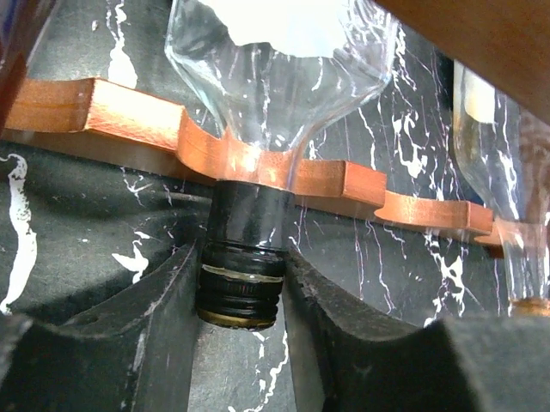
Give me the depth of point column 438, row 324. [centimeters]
~3.6 cm
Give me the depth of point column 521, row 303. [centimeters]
~23.1 cm
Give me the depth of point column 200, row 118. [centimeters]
~16.0 cm
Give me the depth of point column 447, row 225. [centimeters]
~20.7 cm
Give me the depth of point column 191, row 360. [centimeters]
~11.7 cm
